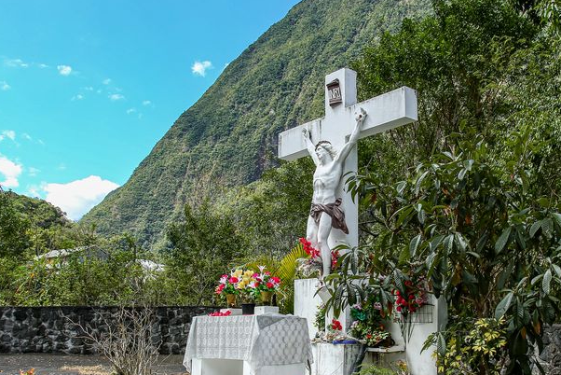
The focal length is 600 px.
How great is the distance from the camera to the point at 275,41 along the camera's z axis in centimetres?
5154

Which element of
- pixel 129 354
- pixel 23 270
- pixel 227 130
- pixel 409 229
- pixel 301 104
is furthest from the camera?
pixel 227 130

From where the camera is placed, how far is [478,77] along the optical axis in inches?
530

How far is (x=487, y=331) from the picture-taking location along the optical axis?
5.10 m

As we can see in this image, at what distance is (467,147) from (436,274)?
1365 millimetres

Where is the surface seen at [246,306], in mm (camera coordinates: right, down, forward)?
(-371, 1310, 6535)

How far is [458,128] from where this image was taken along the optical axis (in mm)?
13642

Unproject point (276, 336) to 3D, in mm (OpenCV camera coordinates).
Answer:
(-39, 1455, 5767)

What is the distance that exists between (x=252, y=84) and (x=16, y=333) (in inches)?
1434

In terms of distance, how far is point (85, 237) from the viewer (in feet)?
91.2

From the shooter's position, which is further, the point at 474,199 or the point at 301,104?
the point at 301,104

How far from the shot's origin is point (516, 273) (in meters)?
5.75

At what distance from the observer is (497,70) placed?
1329 cm

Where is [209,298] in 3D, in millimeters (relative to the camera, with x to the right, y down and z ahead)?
(-2147, 3383, 18079)

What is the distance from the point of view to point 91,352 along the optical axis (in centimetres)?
1374

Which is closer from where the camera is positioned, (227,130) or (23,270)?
(23,270)

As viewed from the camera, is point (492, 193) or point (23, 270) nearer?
point (492, 193)

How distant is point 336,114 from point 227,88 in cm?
4480

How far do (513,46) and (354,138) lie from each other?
815cm

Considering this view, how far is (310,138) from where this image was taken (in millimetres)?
7715

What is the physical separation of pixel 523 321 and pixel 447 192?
1424mm

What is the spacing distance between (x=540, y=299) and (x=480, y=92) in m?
9.60

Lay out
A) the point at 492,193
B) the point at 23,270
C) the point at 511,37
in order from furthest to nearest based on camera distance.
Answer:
the point at 23,270 → the point at 511,37 → the point at 492,193
